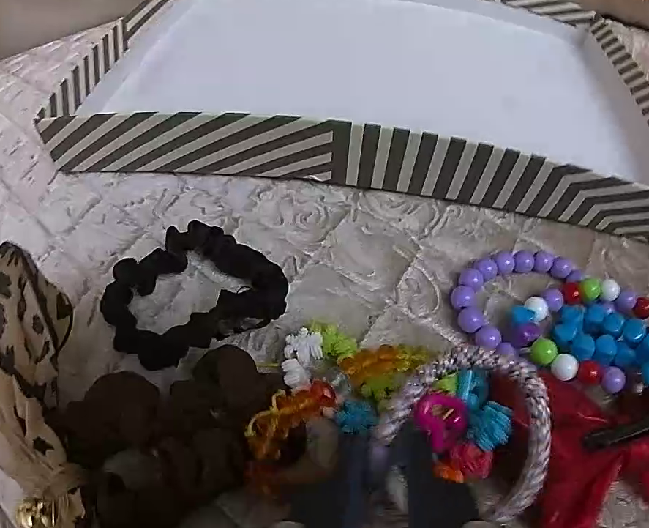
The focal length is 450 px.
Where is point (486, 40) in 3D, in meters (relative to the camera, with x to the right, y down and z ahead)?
(0.110, -0.168, 0.286)

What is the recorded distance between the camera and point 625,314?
155 mm

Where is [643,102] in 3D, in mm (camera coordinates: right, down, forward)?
(203, -117, 230)

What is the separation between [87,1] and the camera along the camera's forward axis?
34.4 centimetres

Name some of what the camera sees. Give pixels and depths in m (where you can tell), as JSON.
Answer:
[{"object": "brown scrunchie", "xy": [166, 430], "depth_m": 0.119}, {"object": "black scrunchie", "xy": [195, 291], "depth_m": 0.170}, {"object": "striped box", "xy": [208, 142], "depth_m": 0.183}, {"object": "red bow", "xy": [625, 460], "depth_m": 0.114}, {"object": "leopard bow", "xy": [26, 314], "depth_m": 0.113}, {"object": "grey-white elastic ring", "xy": [538, 423]}]

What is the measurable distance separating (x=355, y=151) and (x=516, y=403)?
0.370 ft

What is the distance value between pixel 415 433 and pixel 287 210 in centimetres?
11.1

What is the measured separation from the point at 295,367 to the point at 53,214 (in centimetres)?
15.0

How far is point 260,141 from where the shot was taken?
0.588ft

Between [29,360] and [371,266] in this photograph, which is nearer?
[29,360]

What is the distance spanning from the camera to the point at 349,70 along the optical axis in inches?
9.82

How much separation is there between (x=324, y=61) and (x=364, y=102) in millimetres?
48

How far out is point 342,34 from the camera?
10.88 inches

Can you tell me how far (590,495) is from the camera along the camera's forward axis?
4.33 inches

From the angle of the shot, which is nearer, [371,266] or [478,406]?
[478,406]

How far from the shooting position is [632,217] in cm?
17.5

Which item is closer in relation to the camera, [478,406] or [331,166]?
[478,406]

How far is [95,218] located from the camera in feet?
0.629
